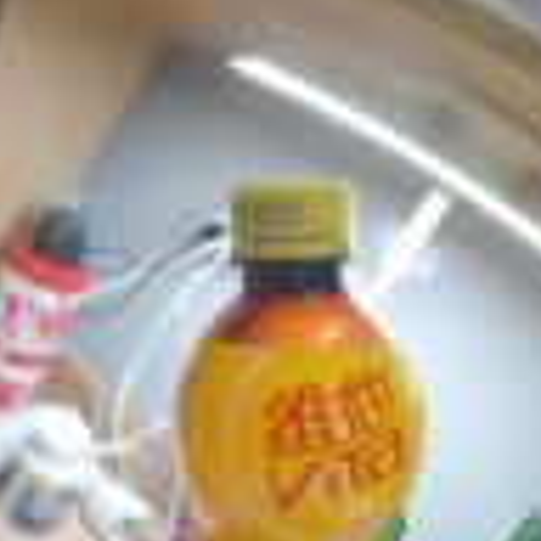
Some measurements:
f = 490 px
please estimate depth for point 14,177
A rough figure will do. Say it as you would aloud.
forty-five centimetres

Is point 307,76 further away from the camera than point 431,53? (yes/no)
yes

So which is further, point 256,30 or point 470,143?
point 256,30

Could you figure out which of point 386,59 and point 386,194 is farther away?
point 386,194

How far is point 386,194 located from point 470,143? A rough figure will do. Say it as you would aloud.
thirty-three centimetres

Roughly how far is point 307,76 from point 256,30 in the actual scene? A rough figure will do. Say it as you would aloud.
seven centimetres

